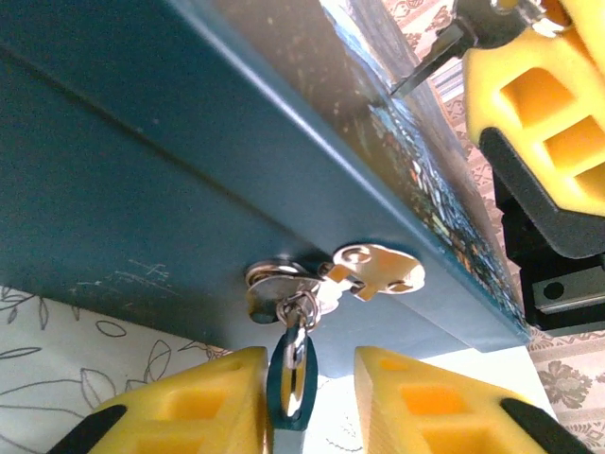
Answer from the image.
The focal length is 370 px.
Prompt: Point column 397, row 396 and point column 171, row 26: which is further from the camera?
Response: point column 397, row 396

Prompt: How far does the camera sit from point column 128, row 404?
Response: approximately 6.5 cm

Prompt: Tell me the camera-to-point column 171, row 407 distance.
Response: approximately 6.9 cm

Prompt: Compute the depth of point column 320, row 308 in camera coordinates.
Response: approximately 7.8 cm

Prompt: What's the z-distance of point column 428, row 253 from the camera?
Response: approximately 6.6 cm

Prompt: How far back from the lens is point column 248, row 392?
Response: approximately 6.9 cm

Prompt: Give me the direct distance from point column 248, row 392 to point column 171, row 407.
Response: approximately 1.5 cm

